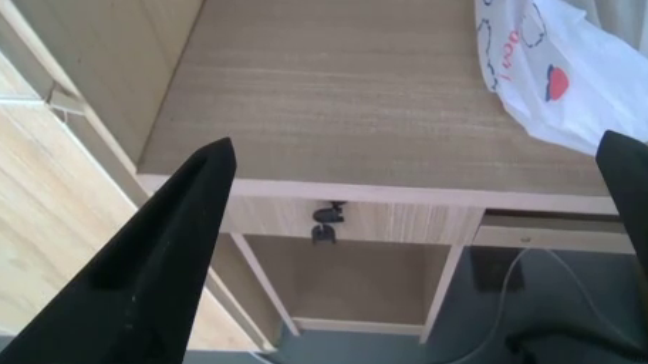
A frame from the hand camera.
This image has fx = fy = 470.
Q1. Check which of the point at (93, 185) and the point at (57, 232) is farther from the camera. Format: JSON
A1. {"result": "point at (57, 232)"}

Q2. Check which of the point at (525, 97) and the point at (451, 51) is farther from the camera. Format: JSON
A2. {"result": "point at (451, 51)"}

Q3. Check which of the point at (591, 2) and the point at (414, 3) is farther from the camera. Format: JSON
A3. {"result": "point at (414, 3)"}

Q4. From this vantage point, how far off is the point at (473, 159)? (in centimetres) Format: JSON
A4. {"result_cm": 40.6}

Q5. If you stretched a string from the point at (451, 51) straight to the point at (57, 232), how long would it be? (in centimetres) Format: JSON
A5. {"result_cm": 44.8}

